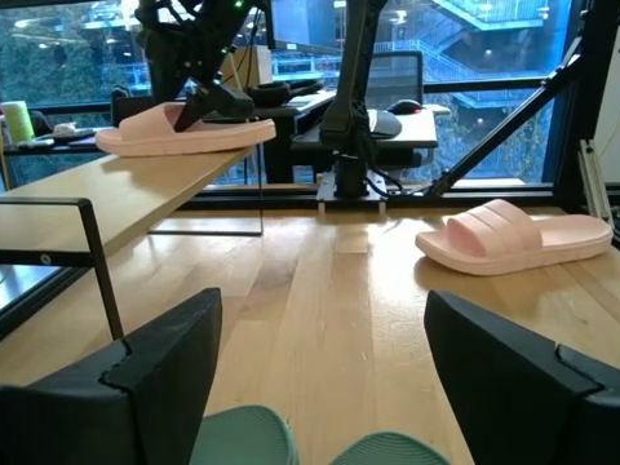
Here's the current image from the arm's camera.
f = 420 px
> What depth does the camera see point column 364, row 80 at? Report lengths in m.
About 0.718 meters.
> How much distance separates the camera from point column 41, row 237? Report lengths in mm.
Point column 41, row 237 sits about 263 millimeters away.
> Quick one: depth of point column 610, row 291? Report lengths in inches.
Approximately 18.6 inches.
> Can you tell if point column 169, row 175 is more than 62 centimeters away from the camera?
Nope.
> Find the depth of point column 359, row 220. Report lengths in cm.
Roughly 71.1 centimeters from the viewpoint.
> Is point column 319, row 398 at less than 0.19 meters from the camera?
Nope.
